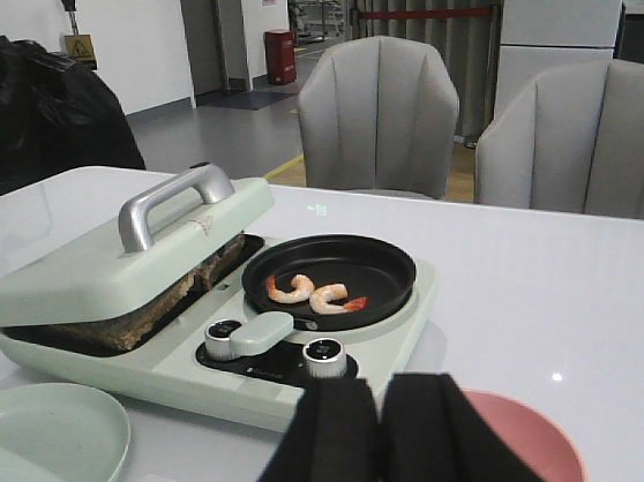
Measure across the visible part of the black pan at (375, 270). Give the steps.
Physical size ~ 15.8 cm
Edge pixels: (242, 283), (412, 283)
Size in the image = 412 - 242 = 170 px
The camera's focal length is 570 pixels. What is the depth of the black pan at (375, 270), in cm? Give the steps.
Depth = focal length * physical size / size in the image = 570 * 15.8 / 170 = 53.0 cm
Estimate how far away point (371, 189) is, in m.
1.888
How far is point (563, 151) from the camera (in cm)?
127.5
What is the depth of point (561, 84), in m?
1.260
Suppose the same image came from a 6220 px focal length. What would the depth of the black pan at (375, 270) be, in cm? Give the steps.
Depth = focal length * physical size / size in the image = 6220 * 15.8 / 170 = 578.1 cm
